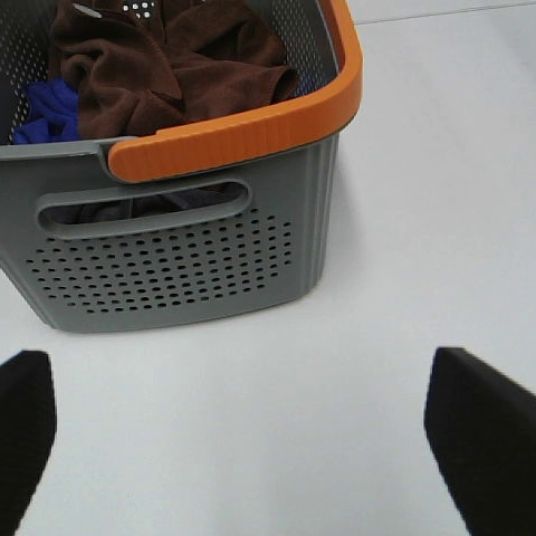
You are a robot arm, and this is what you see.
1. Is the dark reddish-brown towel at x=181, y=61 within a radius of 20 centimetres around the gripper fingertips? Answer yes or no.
no
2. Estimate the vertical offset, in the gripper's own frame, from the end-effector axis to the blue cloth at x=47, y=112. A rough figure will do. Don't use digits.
one centimetre up
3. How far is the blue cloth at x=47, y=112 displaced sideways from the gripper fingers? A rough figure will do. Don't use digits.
sixteen centimetres to the left
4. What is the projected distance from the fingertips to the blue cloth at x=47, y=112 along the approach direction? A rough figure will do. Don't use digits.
thirty-nine centimetres
